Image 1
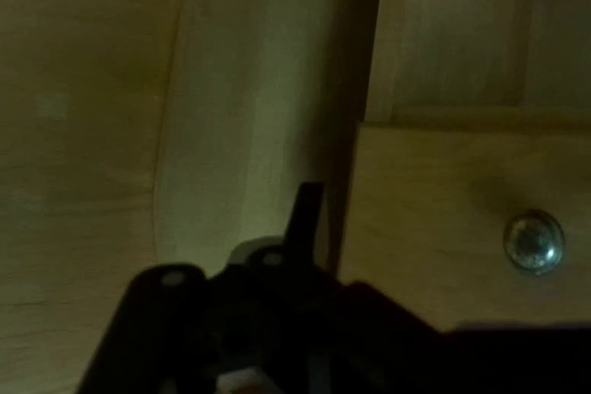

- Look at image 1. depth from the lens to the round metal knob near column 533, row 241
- 7.2 in
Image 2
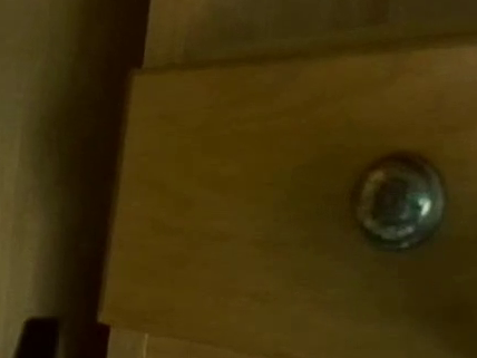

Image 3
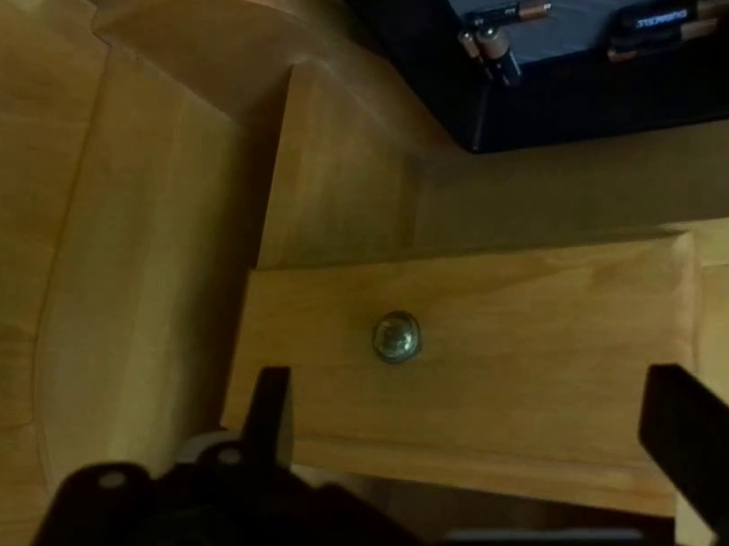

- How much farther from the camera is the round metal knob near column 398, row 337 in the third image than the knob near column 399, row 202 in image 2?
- 3.2 in
